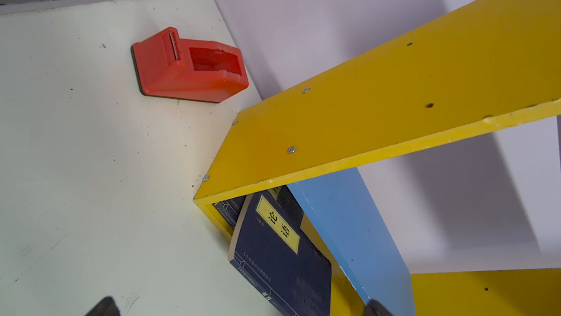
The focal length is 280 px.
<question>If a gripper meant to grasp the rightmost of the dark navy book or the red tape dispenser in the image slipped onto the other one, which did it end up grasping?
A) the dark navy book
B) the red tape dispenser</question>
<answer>B)</answer>
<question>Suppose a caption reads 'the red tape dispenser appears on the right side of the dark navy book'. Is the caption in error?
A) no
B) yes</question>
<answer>B)</answer>
